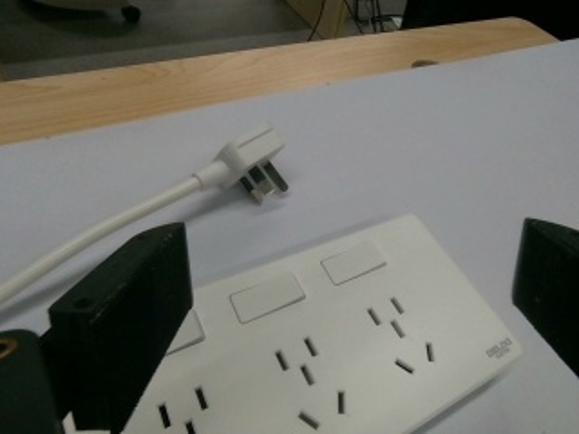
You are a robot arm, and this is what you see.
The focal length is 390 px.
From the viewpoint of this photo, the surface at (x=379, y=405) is 14 centimeters away.
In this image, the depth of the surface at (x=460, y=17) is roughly 113 centimeters.
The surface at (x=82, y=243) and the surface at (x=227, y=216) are 7 centimeters apart.
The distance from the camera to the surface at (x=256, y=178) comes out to 22 centimeters.
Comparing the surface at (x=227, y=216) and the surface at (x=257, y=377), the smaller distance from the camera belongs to the surface at (x=257, y=377).
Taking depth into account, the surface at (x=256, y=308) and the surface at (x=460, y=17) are 127 centimeters apart.
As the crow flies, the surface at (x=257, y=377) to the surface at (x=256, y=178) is 11 centimeters.
